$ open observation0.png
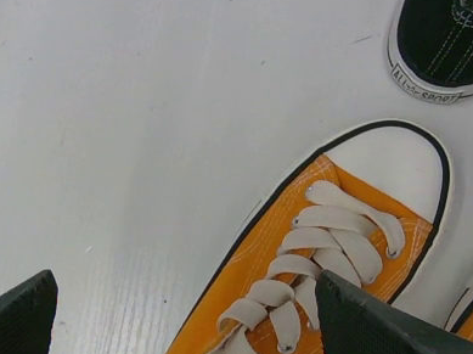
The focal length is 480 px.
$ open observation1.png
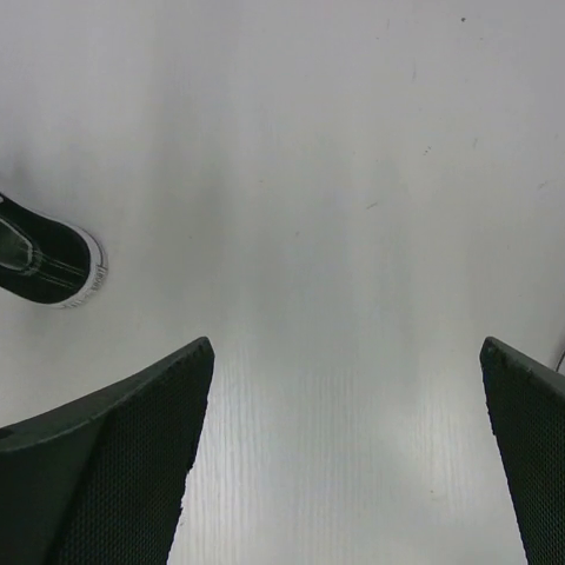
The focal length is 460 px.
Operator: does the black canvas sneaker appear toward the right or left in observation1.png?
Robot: left
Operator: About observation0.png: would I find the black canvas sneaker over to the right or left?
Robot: right
